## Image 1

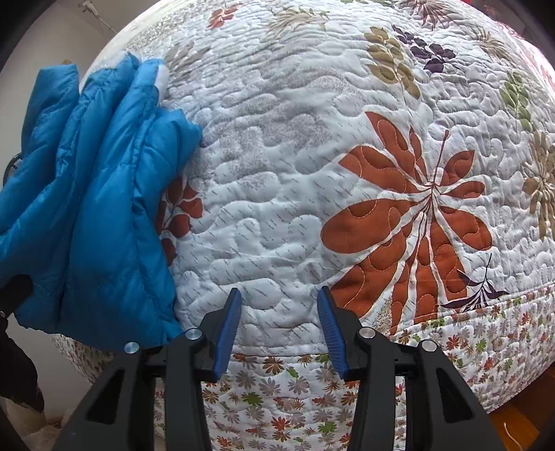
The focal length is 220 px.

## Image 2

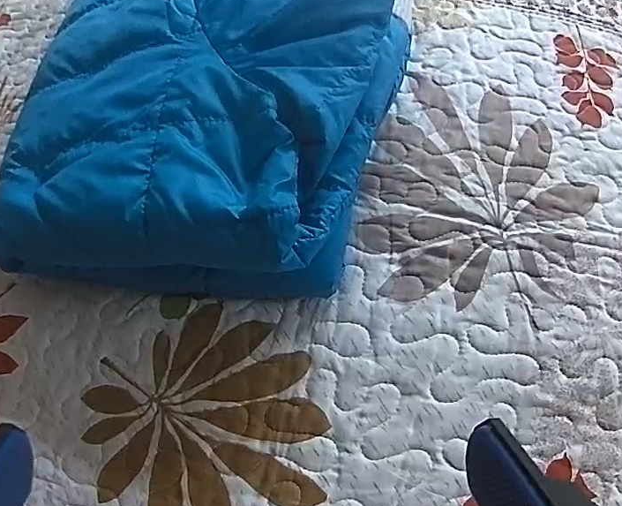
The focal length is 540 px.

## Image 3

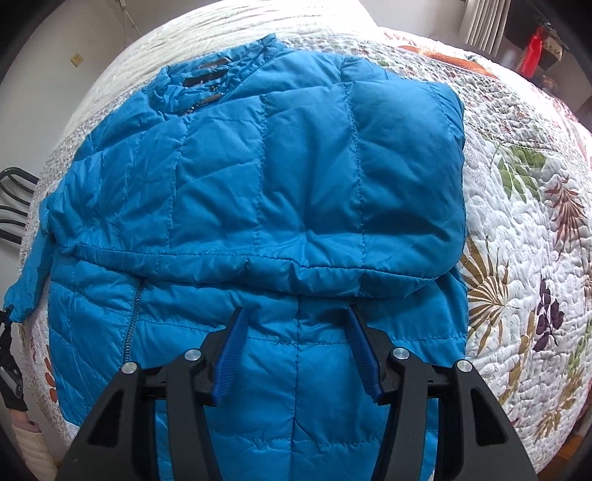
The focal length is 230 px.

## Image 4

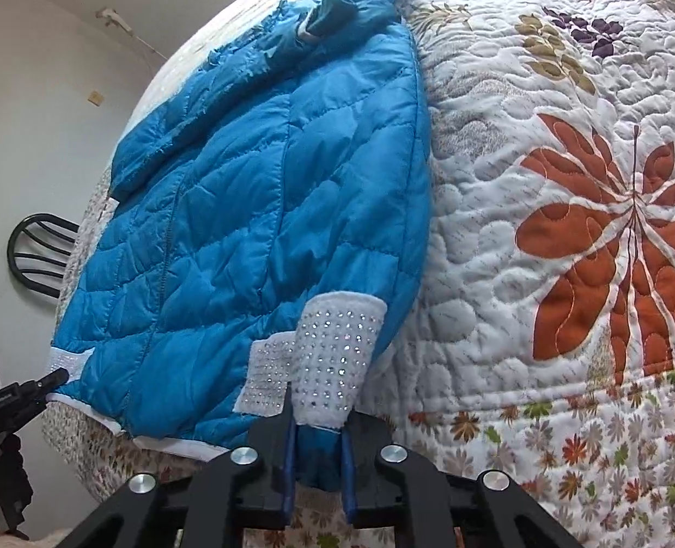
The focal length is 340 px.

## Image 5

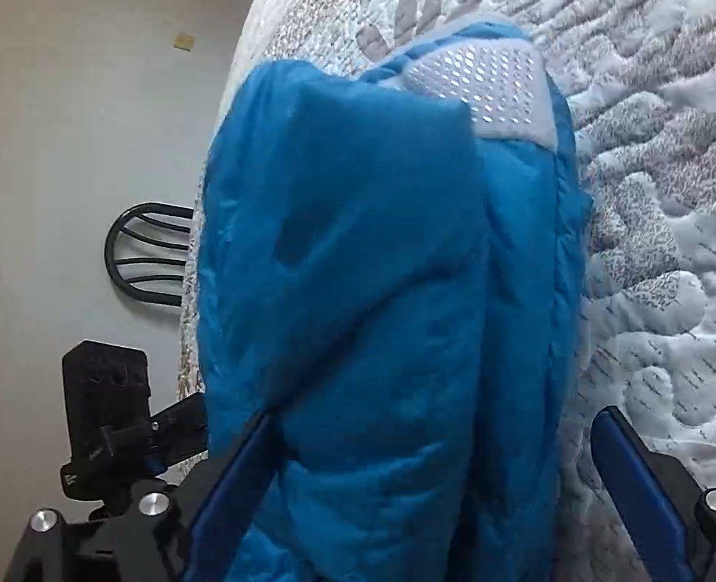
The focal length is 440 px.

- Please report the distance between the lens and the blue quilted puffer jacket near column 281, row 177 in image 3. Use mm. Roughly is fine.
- approximately 135 millimeters
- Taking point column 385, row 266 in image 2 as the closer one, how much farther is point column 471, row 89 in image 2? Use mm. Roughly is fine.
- approximately 54 millimeters
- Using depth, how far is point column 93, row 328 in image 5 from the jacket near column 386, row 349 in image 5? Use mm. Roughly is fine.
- approximately 1476 millimeters
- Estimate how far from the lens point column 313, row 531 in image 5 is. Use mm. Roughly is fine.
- approximately 102 millimeters
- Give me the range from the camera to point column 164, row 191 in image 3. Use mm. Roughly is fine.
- approximately 144 millimeters
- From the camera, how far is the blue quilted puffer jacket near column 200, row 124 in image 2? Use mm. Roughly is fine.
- approximately 265 millimeters
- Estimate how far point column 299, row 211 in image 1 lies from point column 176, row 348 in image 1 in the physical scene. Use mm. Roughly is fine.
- approximately 91 millimeters
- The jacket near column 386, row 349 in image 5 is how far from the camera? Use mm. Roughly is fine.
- approximately 96 millimeters
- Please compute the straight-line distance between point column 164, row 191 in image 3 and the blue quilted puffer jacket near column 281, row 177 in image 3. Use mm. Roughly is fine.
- approximately 88 millimeters
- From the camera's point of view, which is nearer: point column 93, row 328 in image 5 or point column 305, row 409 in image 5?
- point column 305, row 409 in image 5
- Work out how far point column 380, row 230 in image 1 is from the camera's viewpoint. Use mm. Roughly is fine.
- approximately 120 millimeters
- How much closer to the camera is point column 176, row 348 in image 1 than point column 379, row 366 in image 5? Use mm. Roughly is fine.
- 35 millimeters
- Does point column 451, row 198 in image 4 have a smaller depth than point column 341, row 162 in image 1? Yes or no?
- no
